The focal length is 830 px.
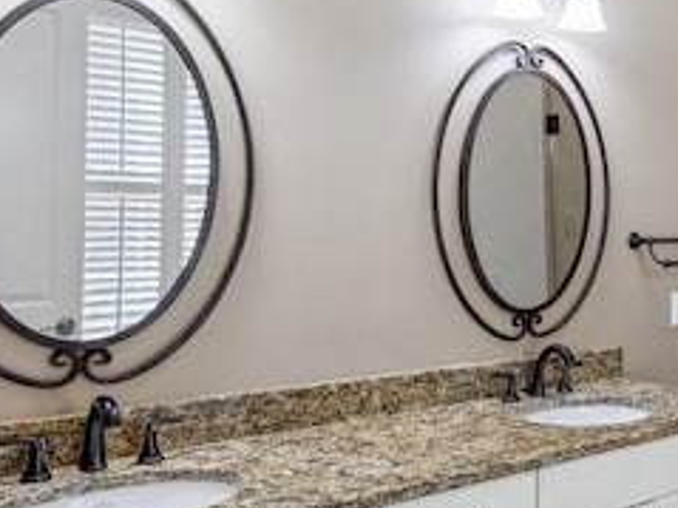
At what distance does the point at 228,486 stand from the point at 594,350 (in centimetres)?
125

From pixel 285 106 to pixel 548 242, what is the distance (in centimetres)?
87

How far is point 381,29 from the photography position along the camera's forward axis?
2131 millimetres

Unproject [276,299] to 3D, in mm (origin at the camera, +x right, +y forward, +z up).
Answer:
(-125, 2020, -104)

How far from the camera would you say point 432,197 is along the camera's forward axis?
2.20 meters

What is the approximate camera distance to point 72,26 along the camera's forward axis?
1843mm

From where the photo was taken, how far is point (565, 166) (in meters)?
2.40

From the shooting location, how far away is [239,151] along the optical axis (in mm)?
1974

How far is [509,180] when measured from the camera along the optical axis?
231cm

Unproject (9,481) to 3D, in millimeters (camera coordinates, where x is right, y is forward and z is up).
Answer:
(-574, 1747, -418)

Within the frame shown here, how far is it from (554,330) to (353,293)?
67 cm

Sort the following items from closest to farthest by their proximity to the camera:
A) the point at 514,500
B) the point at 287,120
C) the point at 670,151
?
the point at 514,500 < the point at 287,120 < the point at 670,151

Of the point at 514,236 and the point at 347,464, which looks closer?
the point at 347,464

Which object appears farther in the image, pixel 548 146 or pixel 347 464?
pixel 548 146

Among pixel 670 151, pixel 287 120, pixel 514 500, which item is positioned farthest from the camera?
pixel 670 151

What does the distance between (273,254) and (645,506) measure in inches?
41.2

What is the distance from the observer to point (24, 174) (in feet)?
5.94

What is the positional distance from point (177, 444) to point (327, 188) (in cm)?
66

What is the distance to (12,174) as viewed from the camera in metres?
1.80

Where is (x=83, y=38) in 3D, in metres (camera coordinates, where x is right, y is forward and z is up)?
(-0.48, 1.85, 0.43)

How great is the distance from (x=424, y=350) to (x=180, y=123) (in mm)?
816

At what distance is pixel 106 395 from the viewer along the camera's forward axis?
1.87m

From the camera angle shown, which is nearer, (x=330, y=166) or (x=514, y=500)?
(x=514, y=500)
